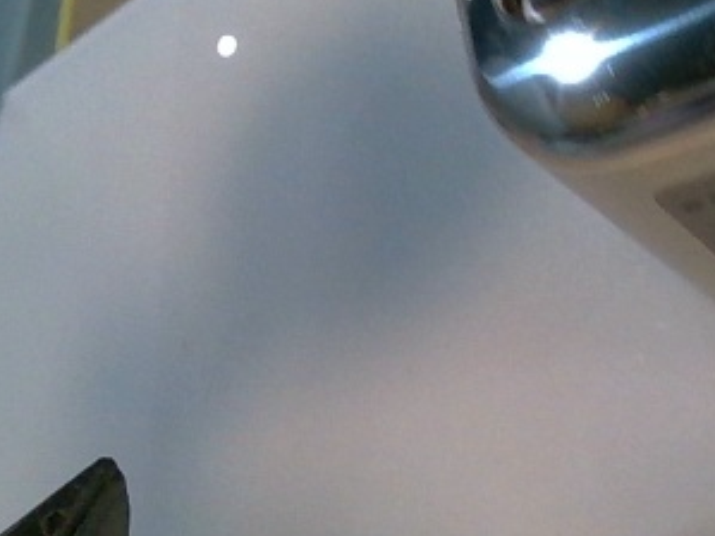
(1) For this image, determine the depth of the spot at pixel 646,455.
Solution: 38.9 cm
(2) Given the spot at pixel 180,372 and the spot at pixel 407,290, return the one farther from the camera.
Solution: the spot at pixel 180,372
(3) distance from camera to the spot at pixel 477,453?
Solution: 45.0 cm
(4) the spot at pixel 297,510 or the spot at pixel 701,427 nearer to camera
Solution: the spot at pixel 701,427
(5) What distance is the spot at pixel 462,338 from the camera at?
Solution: 48.4 cm
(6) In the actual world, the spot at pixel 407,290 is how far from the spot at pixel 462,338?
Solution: 5.1 cm
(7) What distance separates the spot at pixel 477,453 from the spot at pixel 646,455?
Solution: 8.9 cm
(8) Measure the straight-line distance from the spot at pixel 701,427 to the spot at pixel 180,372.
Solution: 36.2 cm
